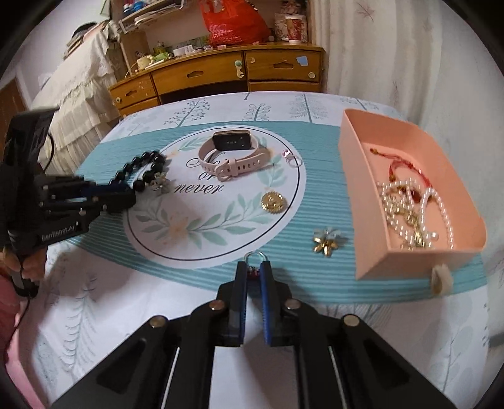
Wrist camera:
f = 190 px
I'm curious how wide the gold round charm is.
22 millimetres
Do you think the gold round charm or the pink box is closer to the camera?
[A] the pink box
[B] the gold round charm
A
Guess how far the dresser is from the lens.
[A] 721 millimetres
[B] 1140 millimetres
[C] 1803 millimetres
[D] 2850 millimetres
A
